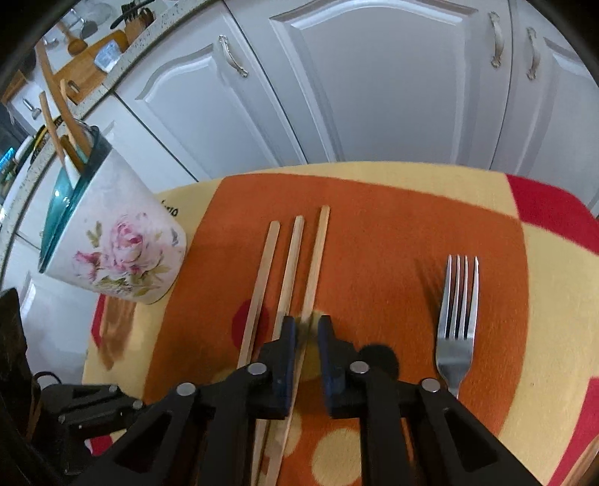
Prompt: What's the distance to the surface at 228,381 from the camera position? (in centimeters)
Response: ~7.1cm.

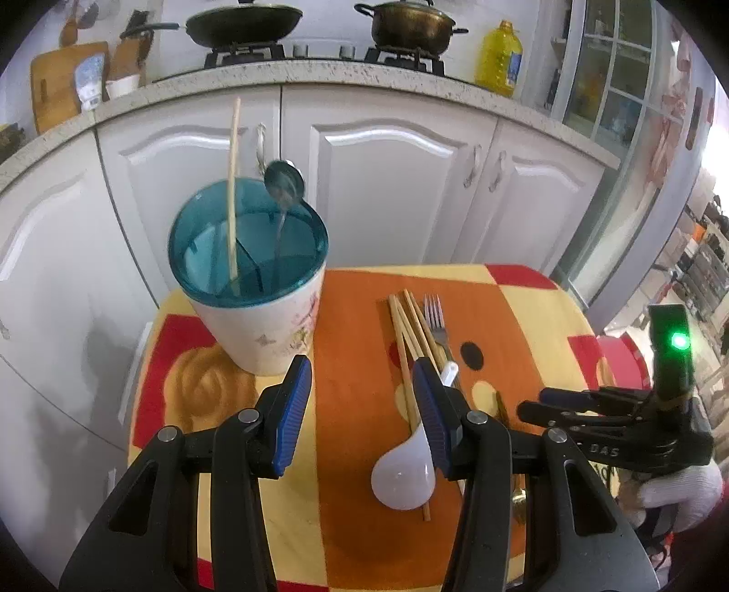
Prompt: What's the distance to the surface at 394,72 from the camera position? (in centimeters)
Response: ~37.2cm.

